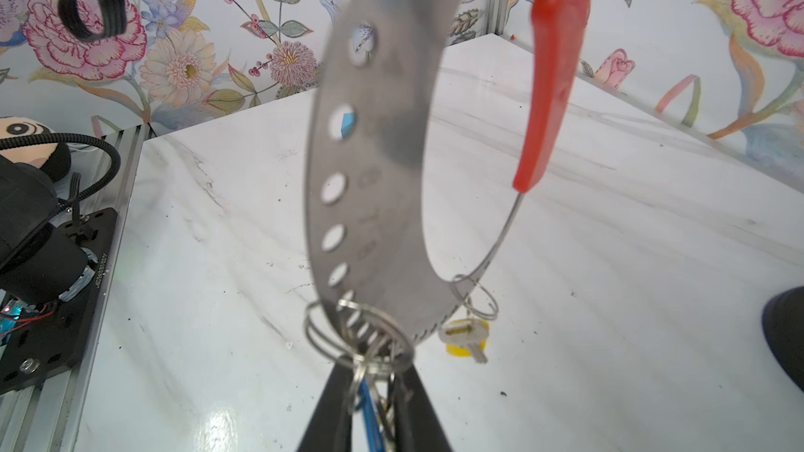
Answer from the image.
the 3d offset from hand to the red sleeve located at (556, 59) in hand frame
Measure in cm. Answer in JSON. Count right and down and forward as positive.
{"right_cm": 4.3, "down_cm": -8.0, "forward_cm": 1.3}
